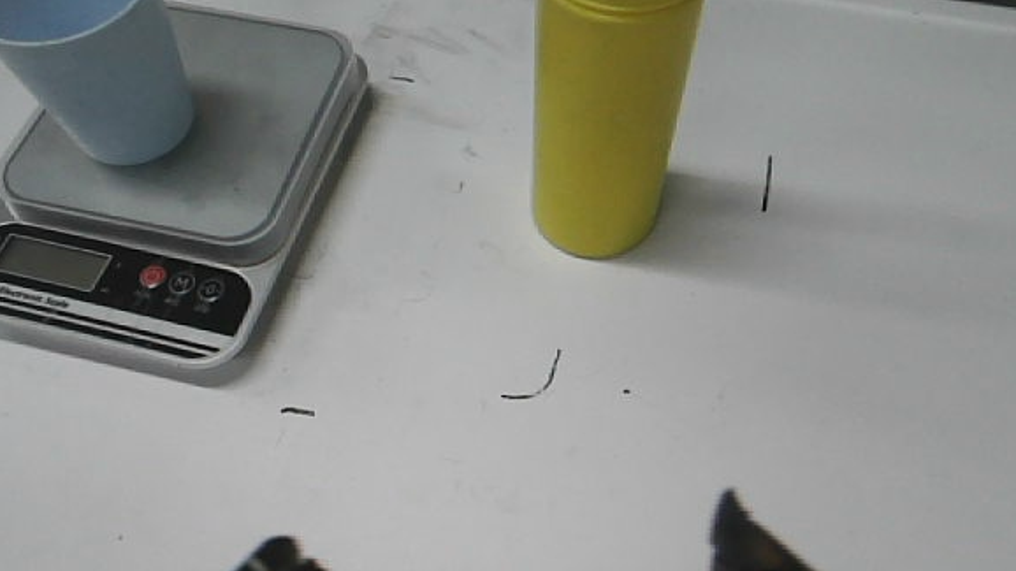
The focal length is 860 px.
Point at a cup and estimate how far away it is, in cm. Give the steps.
Pixel: (88, 60)
Edge pixels: (15, 75), (173, 26)
Span in pixels = √((173 - 15)² + (75 - 26)²) = 165 px
Real span ≈ 6.6 cm
Depth = focal length · real span / span in pixels = 860 · 6.6 / 165 = 34.4 cm
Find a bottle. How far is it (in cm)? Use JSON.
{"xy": [607, 102], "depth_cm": 33.8}
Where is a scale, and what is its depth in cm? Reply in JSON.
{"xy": [169, 201], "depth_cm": 40.4}
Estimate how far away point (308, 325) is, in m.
0.411
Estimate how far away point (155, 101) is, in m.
0.384
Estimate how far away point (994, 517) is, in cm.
35.9
